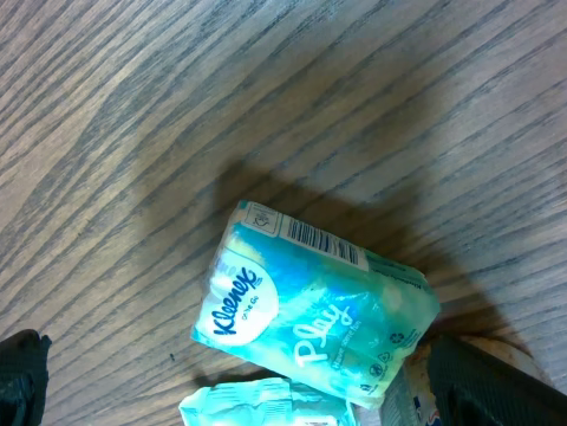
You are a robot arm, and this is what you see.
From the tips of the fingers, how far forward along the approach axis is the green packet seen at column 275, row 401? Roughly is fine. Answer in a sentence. The gripper's remaining advance to be level with the green packet seen at column 275, row 401 is 6 cm.
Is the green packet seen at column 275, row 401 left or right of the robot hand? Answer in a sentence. The green packet seen at column 275, row 401 lies to the gripper's right.
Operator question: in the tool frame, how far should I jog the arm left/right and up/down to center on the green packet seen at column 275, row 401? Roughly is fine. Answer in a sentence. In the gripper's own frame, pointing the fingers straight at the green packet seen at column 275, row 401 calls for a shift of 1 cm right and 9 cm down.
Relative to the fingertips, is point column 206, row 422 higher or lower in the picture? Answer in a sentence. Point column 206, row 422 is lower in the picture.
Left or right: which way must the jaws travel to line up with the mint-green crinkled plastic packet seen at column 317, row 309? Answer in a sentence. To reach the mint-green crinkled plastic packet seen at column 317, row 309, the hand has to go right.
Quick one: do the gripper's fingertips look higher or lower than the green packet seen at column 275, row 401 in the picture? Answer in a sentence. The gripper's fingertips are higher in the picture.
